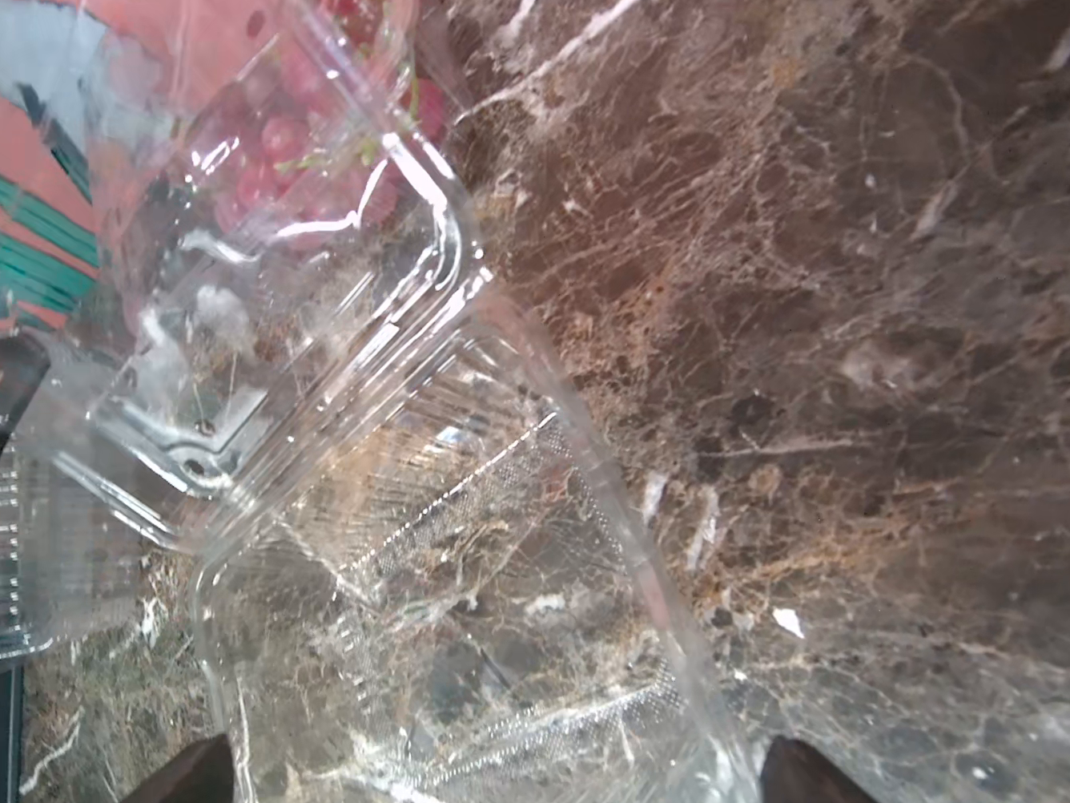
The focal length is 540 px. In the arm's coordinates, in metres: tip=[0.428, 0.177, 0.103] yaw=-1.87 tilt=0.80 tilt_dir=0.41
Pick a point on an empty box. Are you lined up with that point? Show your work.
Empty box: at (461, 630)
Where the gripper would land if lowered straight down: (653, 662)
Offset right in the image ~ -0.074 m
Offset up in the image ~ 0.002 m
Image right, in the arm's axes = (cos(yaw), sin(yaw)) = (cos(-1.87), sin(-1.87)) = (-0.295, -0.956)
Image up, in the arm's axes = (-sin(yaw), cos(yaw)) = (0.956, -0.295)
Move = offset right * image right + offset up * image up = -0.074 * (-0.295, -0.956) + 0.002 * (0.956, -0.295) = (0.024, 0.070) m
Goal = tip + move = (0.428, 0.177) + (0.024, 0.070) = (0.452, 0.247) m
Distance to move = sqrt(0.024**2 + 0.070**2) = 0.074 m
Lined up (within 0.02 m)? 0.074 >= 0.02, so no
